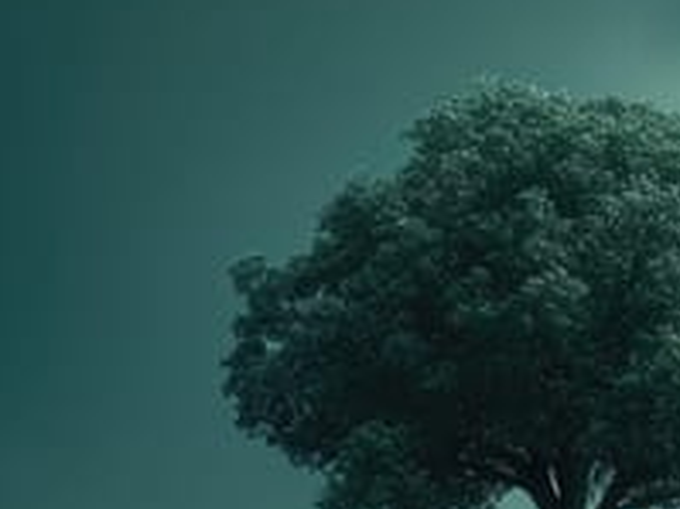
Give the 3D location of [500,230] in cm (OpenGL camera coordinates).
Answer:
(459, 68, -4566)

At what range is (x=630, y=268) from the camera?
148 ft

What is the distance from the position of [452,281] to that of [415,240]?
1.62m

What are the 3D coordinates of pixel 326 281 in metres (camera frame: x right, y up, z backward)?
(-0.38, -0.86, -50.72)

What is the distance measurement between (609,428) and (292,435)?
11.3 m

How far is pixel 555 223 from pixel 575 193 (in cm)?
248

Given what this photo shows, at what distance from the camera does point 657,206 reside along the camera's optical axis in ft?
149

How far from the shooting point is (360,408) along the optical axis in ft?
160

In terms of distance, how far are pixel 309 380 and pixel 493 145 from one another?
920 cm

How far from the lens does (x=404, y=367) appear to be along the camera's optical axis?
46149 millimetres

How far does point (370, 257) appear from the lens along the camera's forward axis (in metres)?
48.9

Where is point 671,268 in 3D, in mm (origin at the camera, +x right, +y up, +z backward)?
(9297, -382, -44341)

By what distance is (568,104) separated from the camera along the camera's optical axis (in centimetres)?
4976

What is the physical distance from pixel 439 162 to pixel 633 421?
1021cm

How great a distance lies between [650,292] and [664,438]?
4169 millimetres

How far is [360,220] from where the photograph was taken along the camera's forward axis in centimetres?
5010

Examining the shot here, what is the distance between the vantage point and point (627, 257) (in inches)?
1763

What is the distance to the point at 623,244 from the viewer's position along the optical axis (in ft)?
148
